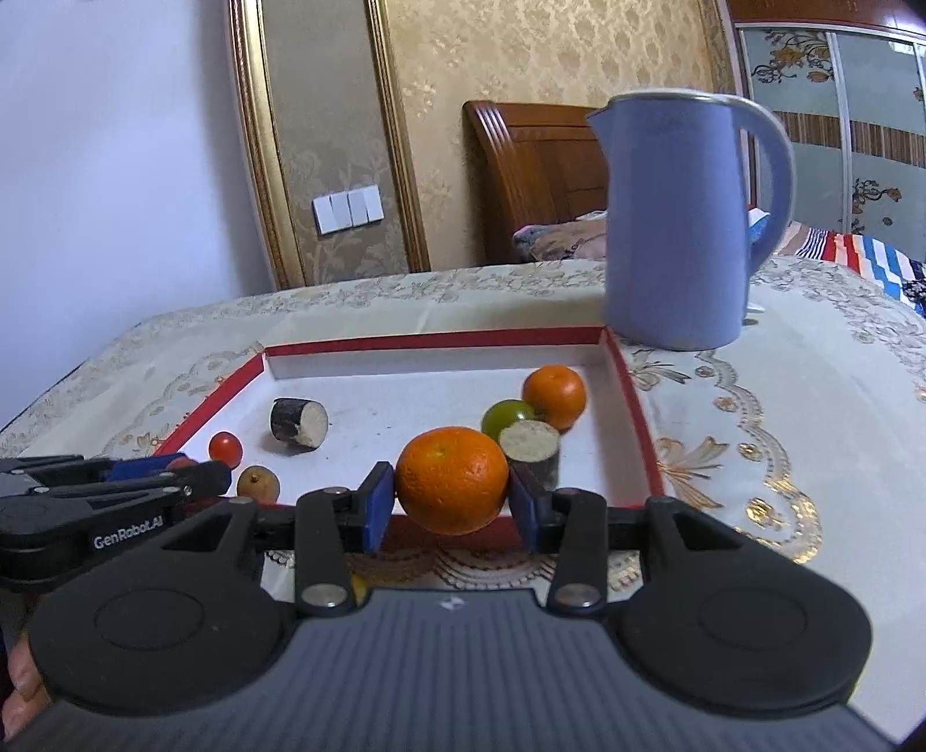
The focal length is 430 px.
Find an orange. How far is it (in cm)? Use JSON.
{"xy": [451, 474], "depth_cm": 13.0}
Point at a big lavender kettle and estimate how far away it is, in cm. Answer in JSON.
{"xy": [683, 260], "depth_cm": 32.8}
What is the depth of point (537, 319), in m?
0.457
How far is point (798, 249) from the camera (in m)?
1.361
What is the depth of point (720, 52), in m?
1.812
